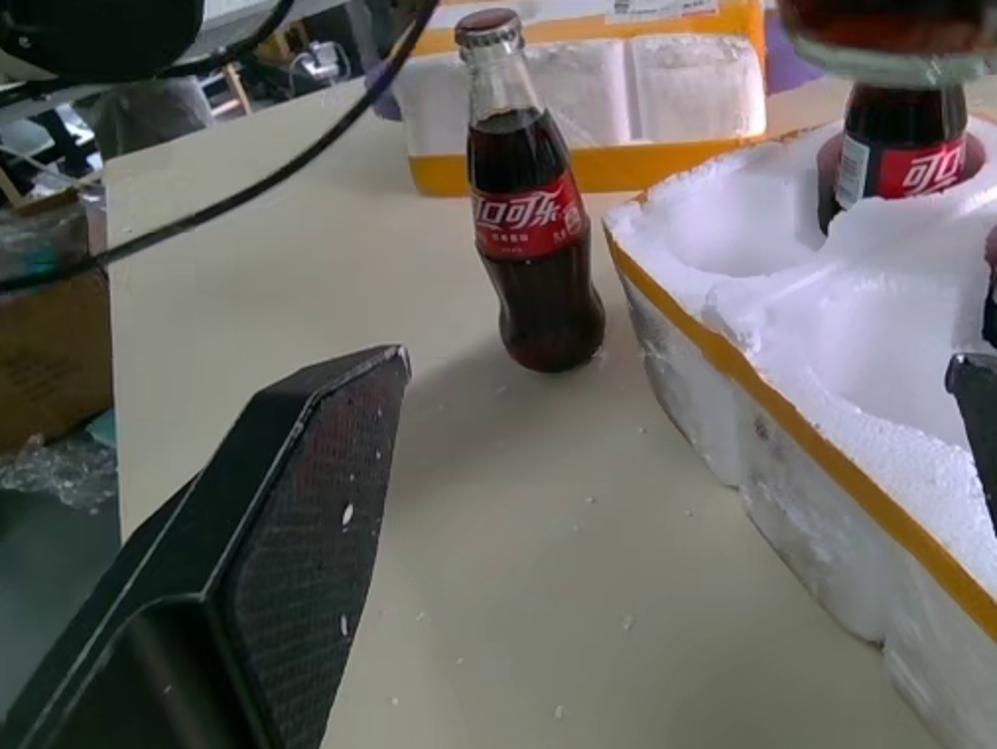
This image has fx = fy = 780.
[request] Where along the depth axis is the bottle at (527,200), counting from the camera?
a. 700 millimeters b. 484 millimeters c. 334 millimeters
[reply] c.
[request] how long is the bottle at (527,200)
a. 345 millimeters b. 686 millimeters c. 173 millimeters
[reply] c.
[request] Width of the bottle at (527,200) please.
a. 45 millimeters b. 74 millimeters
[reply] a.
